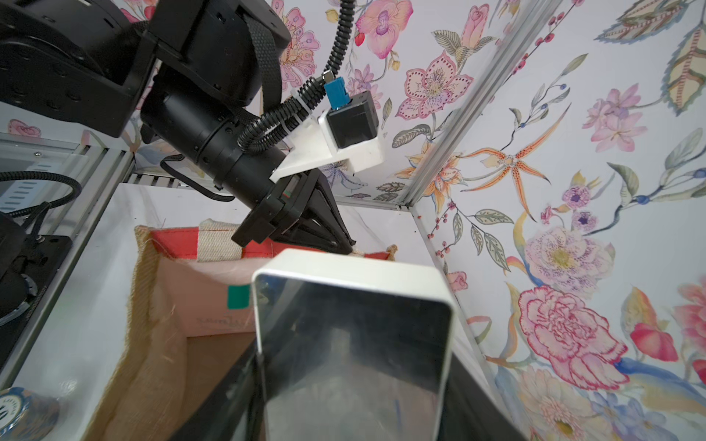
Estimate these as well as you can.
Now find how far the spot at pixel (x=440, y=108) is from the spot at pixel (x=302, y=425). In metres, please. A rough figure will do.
0.65m.
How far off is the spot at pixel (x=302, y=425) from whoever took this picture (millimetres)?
78mm.
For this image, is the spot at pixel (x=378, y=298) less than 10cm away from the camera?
Yes.
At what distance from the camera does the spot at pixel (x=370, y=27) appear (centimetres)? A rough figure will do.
47cm.
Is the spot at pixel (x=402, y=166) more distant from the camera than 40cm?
Yes.
